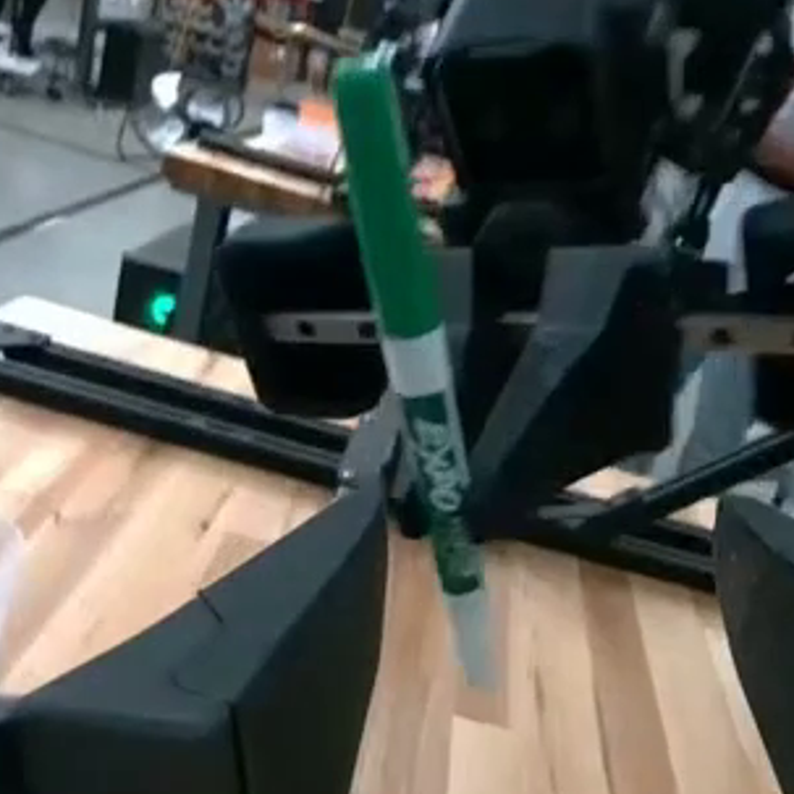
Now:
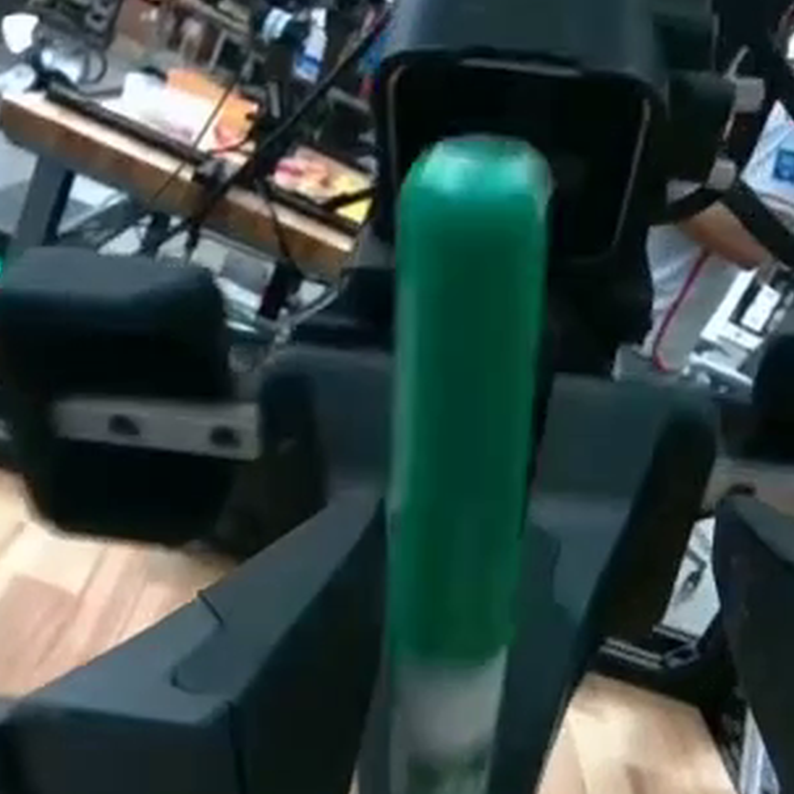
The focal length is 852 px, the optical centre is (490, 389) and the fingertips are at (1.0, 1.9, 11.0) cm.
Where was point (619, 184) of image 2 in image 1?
[591, 120]
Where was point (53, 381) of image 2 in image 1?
[260, 303]
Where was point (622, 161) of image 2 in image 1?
[589, 103]
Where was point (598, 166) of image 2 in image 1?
[582, 111]
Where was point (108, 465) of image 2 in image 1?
[300, 358]
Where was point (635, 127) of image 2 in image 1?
[591, 78]
